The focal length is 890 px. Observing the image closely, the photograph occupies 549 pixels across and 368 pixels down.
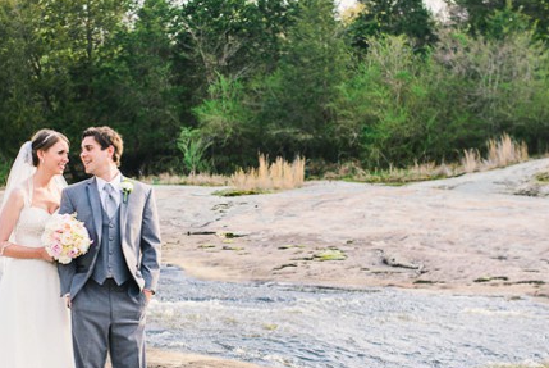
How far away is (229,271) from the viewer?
13.2 meters

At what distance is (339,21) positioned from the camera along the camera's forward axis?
97.7ft

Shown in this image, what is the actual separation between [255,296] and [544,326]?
3566 millimetres

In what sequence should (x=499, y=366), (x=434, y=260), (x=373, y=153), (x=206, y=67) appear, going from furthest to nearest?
(x=206, y=67) → (x=373, y=153) → (x=434, y=260) → (x=499, y=366)

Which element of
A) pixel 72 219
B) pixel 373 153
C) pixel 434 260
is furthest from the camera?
pixel 373 153

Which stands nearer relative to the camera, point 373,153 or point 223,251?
point 223,251

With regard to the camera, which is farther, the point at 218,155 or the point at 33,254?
the point at 218,155

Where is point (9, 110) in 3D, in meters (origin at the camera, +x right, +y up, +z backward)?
(-8.92, 2.46, -29.62)

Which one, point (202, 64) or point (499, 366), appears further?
point (202, 64)

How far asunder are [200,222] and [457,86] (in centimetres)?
1304

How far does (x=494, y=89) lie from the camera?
1047 inches

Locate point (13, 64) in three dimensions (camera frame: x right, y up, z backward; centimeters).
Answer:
(-886, 405, -2991)

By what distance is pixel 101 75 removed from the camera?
1225 inches

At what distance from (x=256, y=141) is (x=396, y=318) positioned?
62.9 feet

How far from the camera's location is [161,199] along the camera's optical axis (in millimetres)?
18528

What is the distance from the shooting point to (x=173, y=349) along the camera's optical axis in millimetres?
7998

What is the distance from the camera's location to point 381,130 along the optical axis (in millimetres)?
26150

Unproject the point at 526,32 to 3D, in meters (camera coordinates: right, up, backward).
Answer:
(7.91, 4.75, -29.16)

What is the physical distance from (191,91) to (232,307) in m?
21.7

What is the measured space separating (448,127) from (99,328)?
23036 millimetres

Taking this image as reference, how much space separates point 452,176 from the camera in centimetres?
2180

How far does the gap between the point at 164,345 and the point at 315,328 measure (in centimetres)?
170

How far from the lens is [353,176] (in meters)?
24.1
